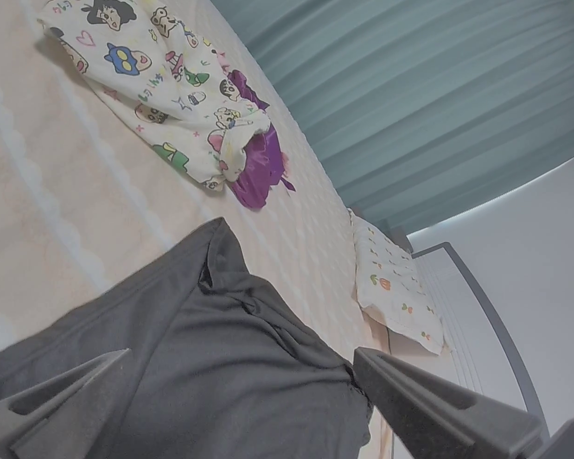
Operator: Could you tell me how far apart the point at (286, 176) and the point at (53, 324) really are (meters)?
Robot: 0.564 meters
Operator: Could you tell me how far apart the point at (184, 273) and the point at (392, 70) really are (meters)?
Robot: 1.615 meters
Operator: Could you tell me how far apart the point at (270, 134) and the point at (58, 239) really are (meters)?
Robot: 0.362 meters
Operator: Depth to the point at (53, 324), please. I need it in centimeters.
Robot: 9.7 centimeters
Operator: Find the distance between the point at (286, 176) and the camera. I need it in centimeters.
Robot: 60.7 centimeters
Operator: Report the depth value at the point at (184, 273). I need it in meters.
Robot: 0.199 meters
